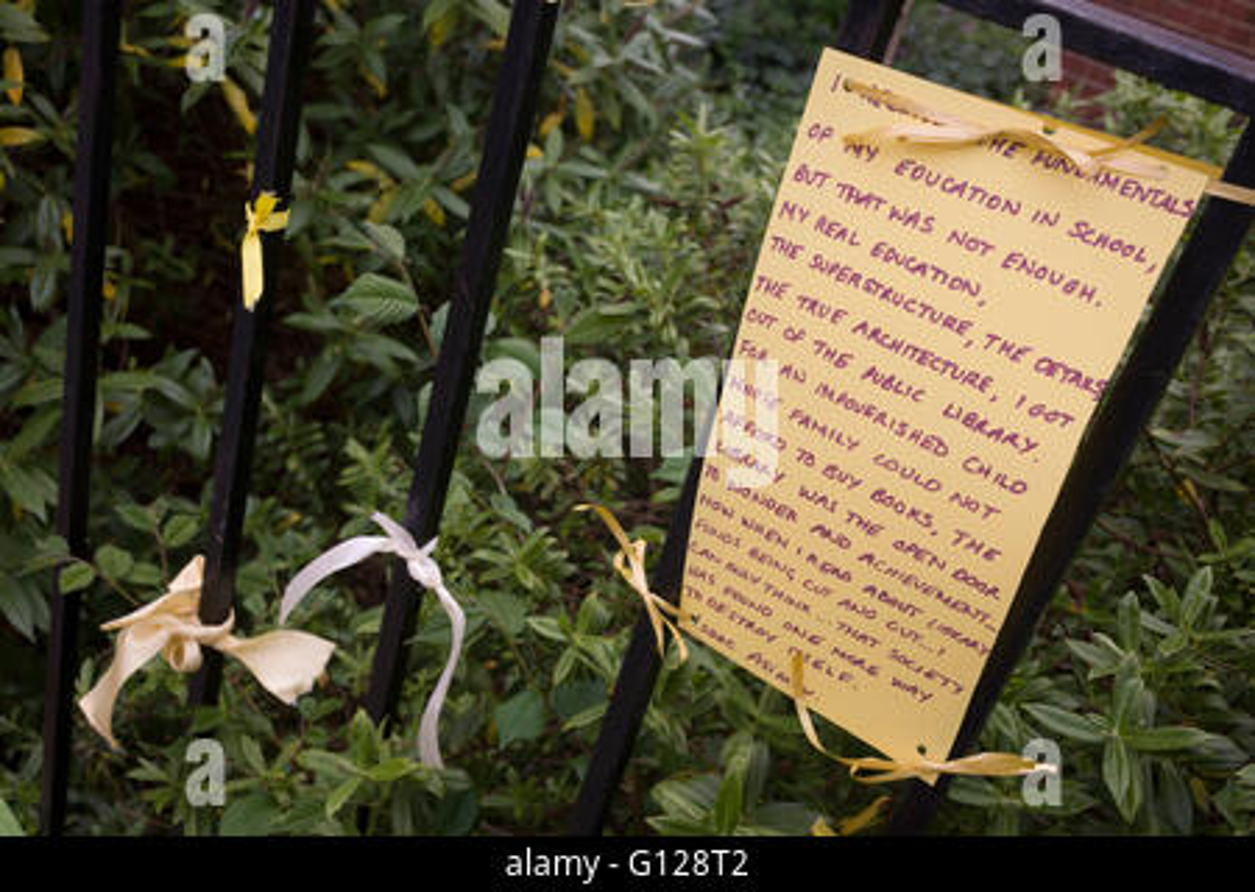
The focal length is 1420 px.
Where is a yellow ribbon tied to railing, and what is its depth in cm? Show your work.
Position in the image: (185, 645)
Opposite edges: (115, 653), (333, 645)
Size in pixels = √((333 - 115)² + (653 - 645)²) = 218 px
Physical size ≈ 11.5 cm
Distance = focal length · physical size / size in pixels = 1420 · 11.5 / 218 = 74.9 cm
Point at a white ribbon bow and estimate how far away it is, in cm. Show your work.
Position in the image: (422, 578)
Opposite edges: (355, 539), (442, 767)
Size in pixels = √((442 - 355)² + (767 - 539)²) = 244 px
Physical size ≈ 11.9 cm
Distance = focal length · physical size / size in pixels = 1420 · 11.9 / 244 = 69.3 cm
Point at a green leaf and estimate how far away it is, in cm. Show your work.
Position in the image: (377, 299)
Opposite edges: (338, 296), (416, 305)
Size in pixels = √((416 - 338)² + (305 - 296)²) = 79 px
Physical size ≈ 4.2 cm
Distance = focal length · physical size / size in pixels = 1420 · 4.2 / 79 = 75.5 cm
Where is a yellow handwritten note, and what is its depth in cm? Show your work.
Position in the image: (913, 391)
Opposite edges: (812, 703), (1008, 112)
Size in pixels = √((1008 - 812)² + (703 - 112)²) = 623 px
Physical size ≈ 25.8 cm
Distance = focal length · physical size / size in pixels = 1420 · 25.8 / 623 = 58.8 cm
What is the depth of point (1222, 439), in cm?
78.7
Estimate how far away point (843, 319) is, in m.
0.592
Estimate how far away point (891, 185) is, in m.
0.572
